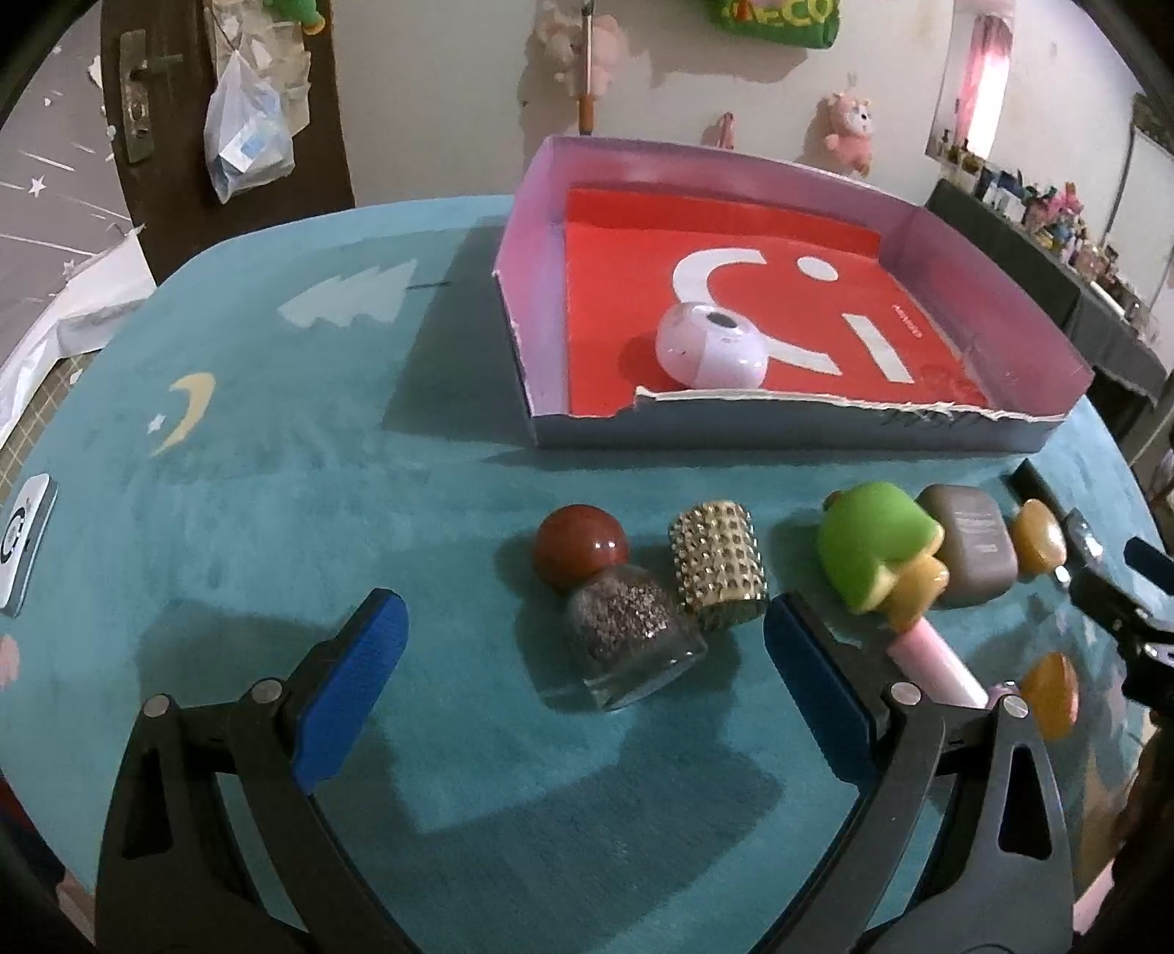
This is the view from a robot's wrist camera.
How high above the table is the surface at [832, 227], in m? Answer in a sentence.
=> Relative to the table, the height of the surface at [832, 227] is 0.025 m.
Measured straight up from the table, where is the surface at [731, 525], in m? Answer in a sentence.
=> Relative to the table, the height of the surface at [731, 525] is 0.021 m.
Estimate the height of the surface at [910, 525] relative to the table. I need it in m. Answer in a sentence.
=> The surface at [910, 525] is 0.031 m above the table.
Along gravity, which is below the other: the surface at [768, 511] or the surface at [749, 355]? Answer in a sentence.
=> Of the surface at [768, 511] and the surface at [749, 355], the surface at [768, 511] is lower.
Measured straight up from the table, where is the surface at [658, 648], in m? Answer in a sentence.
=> Measured up from the table, the surface at [658, 648] is at 0.024 m.
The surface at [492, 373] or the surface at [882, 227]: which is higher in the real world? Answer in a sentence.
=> The one that's higher is the surface at [882, 227].
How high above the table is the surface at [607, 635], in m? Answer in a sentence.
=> The surface at [607, 635] is 0.023 m above the table.
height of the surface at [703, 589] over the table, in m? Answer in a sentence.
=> Measured up from the table, the surface at [703, 589] is at 0.017 m.
